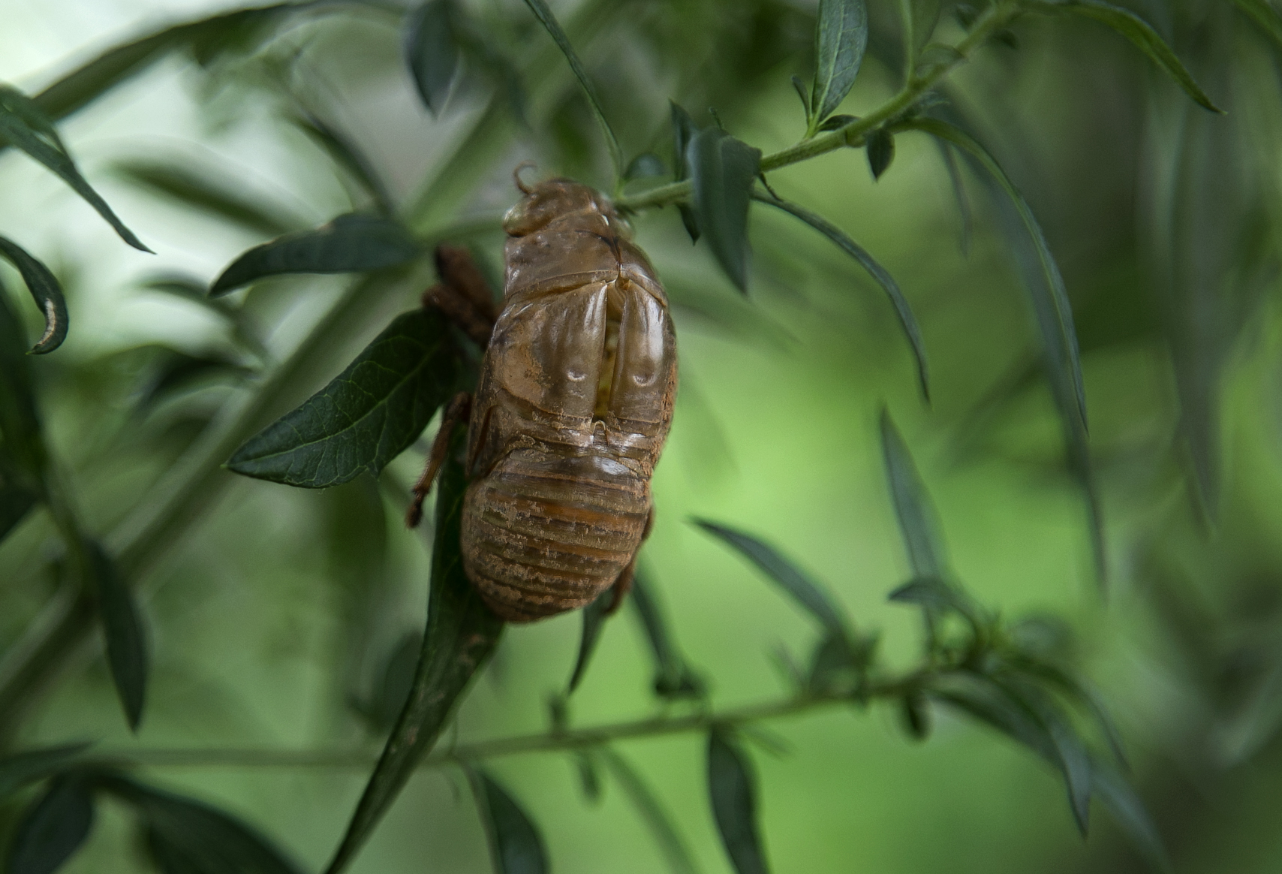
Question: What's the minimum gripper opening that fits around the brown cicada shell @ (566, 411)? I need it in m. Leave out the unit.
Answer: 0.014

Question: What's the end-to-end length of the brown cicada shell @ (566, 411)? I need it in m. Leave out the unit.
Answer: 0.030

Question: Give the depth of the brown cicada shell @ (566, 411) relative to the camera. I need it in m. Leave out the unit.
Answer: 0.103

